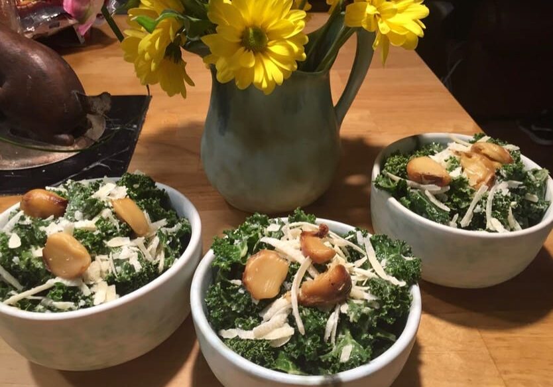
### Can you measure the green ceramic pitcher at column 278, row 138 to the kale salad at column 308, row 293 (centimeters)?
14.0 cm

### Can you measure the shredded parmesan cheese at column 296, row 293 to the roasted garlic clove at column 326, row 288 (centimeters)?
1.8 cm

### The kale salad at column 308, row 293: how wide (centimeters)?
11.4 cm

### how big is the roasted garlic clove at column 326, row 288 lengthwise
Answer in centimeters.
3.2 cm

